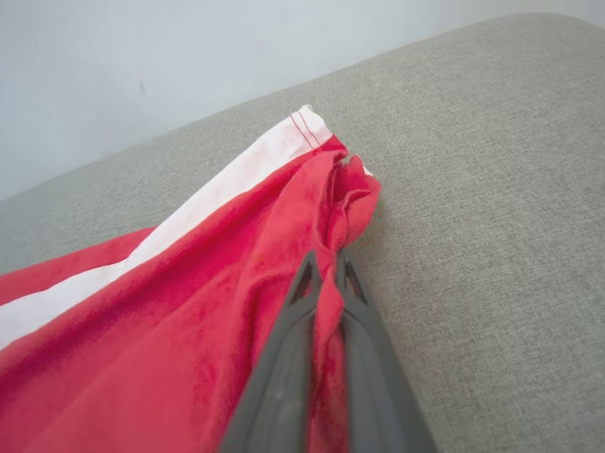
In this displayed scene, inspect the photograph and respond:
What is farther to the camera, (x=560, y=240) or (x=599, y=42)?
(x=599, y=42)

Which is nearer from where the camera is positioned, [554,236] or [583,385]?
[583,385]

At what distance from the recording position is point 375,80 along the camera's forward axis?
0.293 meters

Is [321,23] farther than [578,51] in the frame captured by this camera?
Yes

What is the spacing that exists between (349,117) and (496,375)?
0.711ft

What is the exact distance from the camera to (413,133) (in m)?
0.218

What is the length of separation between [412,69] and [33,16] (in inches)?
17.79

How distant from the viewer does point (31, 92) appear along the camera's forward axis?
18.32 inches

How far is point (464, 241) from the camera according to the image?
0.491 ft

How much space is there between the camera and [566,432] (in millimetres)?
89

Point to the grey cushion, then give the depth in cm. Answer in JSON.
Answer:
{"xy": [534, 220], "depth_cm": 14.2}

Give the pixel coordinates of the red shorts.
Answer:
(144, 321)

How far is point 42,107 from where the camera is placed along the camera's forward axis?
479mm

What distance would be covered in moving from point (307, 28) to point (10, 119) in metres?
0.446

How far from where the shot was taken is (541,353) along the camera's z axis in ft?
0.351

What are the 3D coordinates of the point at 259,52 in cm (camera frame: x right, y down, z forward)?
(-5.7, -23.5, 44.2)

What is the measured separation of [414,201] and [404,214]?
11 mm

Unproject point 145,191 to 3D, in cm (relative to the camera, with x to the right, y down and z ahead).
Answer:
(-12.9, -2.8, 27.4)

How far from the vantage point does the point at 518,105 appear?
0.203m
